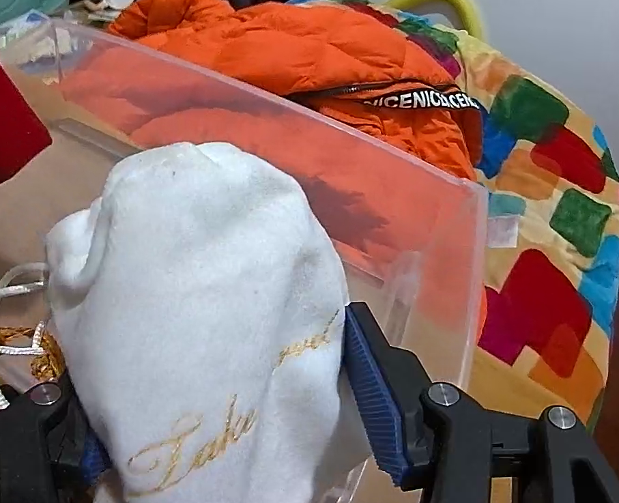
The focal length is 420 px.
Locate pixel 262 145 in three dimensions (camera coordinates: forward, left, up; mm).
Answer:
(206, 23, 53)

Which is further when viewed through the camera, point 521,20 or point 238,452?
point 521,20

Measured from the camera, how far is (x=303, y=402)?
3.58 inches

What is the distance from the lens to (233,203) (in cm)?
8.9

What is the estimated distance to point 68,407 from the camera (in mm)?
69

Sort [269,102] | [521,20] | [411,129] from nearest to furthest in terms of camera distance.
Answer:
[269,102]
[411,129]
[521,20]

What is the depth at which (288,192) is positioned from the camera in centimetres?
10.1

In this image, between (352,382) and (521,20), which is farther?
(521,20)

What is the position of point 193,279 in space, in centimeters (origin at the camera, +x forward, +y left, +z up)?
(7.8, 2.2, -0.6)

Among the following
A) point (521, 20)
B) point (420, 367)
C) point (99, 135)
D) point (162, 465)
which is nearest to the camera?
point (162, 465)

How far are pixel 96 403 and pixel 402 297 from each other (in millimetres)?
178

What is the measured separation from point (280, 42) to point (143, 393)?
30.0 centimetres

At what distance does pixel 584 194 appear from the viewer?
588 millimetres

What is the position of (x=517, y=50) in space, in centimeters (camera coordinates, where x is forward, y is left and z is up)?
(136.3, -84.3, 73.6)

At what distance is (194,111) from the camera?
0.203 m

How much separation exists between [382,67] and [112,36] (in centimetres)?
22.4

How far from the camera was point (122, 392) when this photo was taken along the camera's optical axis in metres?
0.067

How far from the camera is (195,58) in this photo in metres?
0.290

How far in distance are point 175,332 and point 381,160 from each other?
0.144 meters

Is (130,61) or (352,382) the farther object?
(130,61)

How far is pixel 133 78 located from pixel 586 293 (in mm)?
628

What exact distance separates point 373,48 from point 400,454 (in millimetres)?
331

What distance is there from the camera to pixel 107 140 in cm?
23.6
